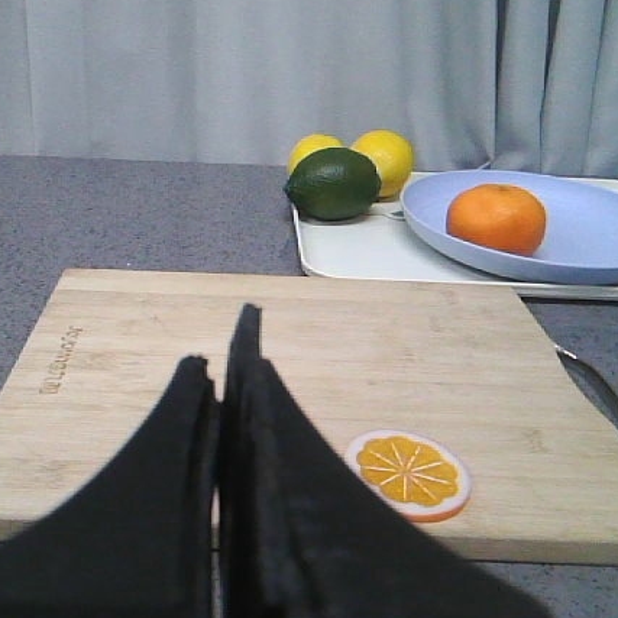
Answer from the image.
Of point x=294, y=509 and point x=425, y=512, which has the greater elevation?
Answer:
Point x=294, y=509
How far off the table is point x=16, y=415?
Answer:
0.7 inches
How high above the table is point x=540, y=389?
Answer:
0.7 inches
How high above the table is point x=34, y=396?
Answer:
0.7 inches
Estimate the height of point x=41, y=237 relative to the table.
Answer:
0.0 inches
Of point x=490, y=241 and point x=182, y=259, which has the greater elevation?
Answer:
Point x=490, y=241
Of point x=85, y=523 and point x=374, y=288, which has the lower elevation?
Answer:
Point x=374, y=288
